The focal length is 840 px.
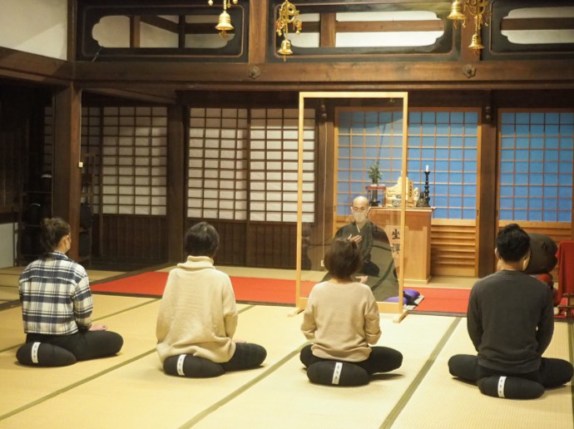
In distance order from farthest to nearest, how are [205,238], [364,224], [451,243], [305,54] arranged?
[451,243] → [305,54] → [364,224] → [205,238]

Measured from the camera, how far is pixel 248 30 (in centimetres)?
738

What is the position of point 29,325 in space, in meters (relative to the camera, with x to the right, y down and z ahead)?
(-1.37, 0.59, 4.45)

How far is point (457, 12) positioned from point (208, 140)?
15.5 ft

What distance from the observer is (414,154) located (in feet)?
28.8

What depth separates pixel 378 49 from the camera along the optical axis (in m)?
7.16

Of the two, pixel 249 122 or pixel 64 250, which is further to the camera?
pixel 249 122

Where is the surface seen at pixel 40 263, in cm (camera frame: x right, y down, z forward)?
(-131, 26, 443)

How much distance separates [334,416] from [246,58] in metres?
4.43

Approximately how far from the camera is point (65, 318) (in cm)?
443

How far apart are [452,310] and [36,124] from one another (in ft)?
17.9

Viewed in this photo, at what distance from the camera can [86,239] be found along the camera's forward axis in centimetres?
887

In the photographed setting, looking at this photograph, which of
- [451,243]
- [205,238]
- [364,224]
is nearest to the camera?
[205,238]

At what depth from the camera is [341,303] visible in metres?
4.05

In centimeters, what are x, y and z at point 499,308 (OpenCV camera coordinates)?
(99, 44, 388)

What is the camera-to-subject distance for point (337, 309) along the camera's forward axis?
4.06 metres

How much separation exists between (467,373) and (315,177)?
503 cm

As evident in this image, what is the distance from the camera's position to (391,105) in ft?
20.4

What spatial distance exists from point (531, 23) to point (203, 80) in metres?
3.34

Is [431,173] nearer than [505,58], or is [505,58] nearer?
[505,58]

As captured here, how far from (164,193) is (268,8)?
3.04 meters

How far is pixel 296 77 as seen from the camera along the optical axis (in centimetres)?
727
